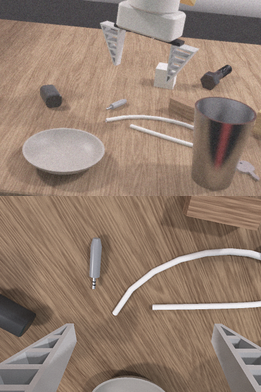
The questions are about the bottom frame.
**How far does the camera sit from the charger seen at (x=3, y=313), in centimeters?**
About 21 centimeters.

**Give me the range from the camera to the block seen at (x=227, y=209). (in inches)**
About 6 inches.

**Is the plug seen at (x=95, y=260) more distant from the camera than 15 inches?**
Nope.

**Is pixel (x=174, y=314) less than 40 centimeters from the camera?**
Yep.

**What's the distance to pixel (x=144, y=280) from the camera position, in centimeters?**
About 19 centimeters.

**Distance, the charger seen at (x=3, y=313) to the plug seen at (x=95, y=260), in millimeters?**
About 109 millimeters.

